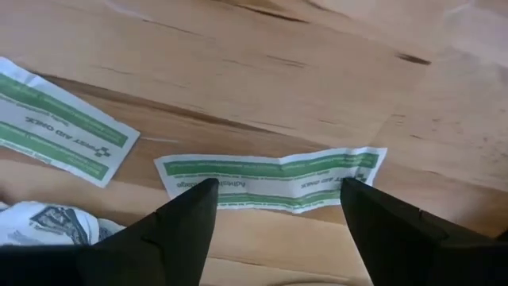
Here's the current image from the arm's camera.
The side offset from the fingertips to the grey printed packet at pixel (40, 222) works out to 0.100 m to the left.
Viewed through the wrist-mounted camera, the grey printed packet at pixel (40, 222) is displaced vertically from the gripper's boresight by 0.011 m down.
